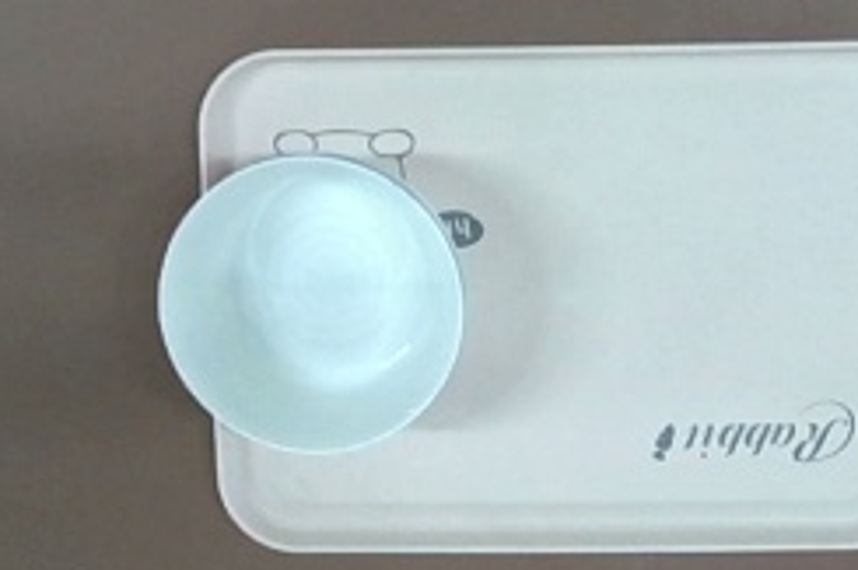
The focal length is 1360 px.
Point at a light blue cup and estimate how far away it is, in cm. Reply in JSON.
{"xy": [306, 291], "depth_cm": 56.8}
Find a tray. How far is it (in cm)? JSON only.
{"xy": [688, 222], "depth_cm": 57.3}
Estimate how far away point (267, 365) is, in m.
0.564
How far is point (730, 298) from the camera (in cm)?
57.6
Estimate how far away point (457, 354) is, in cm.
58.5
